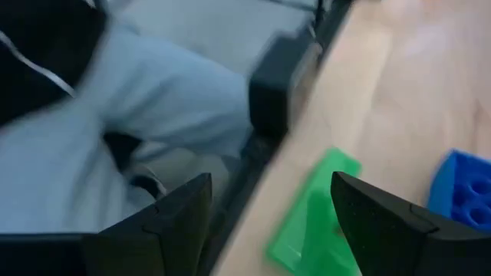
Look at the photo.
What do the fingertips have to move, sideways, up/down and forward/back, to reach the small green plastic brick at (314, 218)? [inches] Right 0.8 inches / down 0.7 inches / back 0.2 inches.
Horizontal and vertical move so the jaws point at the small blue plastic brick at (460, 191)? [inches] Right 3.8 inches / down 0.5 inches.
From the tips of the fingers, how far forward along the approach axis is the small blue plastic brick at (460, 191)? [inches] About 0.4 inches.
